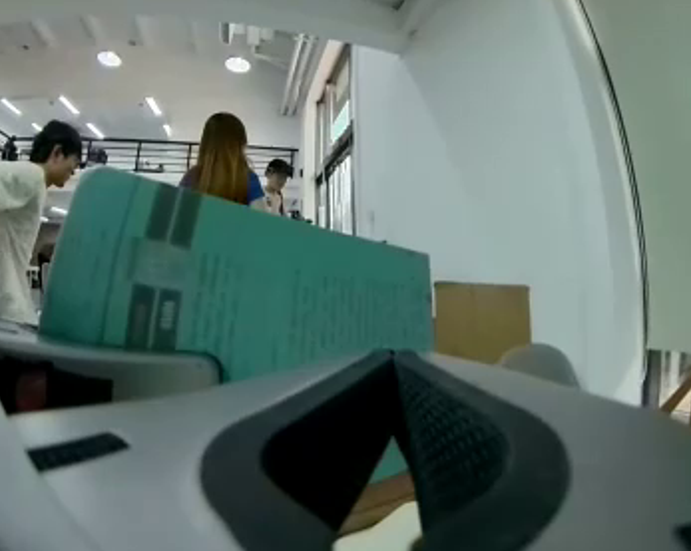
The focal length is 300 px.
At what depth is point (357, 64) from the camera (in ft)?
9.19

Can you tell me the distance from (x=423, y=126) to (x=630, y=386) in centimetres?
171.0

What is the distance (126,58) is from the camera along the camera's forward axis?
5.15m

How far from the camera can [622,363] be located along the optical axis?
2.362ft

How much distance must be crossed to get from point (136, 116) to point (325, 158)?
15.534 feet

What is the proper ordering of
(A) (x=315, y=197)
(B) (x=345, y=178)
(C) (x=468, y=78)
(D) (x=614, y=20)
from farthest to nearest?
(A) (x=315, y=197)
(B) (x=345, y=178)
(C) (x=468, y=78)
(D) (x=614, y=20)

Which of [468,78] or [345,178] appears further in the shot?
[345,178]

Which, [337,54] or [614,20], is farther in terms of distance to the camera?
[337,54]

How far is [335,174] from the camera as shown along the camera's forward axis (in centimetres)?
498.3

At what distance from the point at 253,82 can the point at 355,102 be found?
15.981 feet

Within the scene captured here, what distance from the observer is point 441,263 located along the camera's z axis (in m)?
1.62

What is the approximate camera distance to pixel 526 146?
3.110 ft

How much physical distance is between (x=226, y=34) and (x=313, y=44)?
1.64 m

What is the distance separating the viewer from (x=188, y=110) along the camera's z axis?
5.98 metres

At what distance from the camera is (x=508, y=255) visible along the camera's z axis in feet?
3.70

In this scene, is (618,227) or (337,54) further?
(337,54)

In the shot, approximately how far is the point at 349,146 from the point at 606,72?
3.86 m

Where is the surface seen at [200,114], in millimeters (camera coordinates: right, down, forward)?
(-3537, -3571, 6087)

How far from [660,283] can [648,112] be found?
23.51 inches

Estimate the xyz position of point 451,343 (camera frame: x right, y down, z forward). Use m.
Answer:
(0.535, 0.366, 1.514)

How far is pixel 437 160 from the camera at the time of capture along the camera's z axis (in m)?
1.57

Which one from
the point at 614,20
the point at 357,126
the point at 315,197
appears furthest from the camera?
the point at 315,197

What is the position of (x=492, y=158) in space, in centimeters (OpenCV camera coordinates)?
(65.0, -50.2, 114.3)
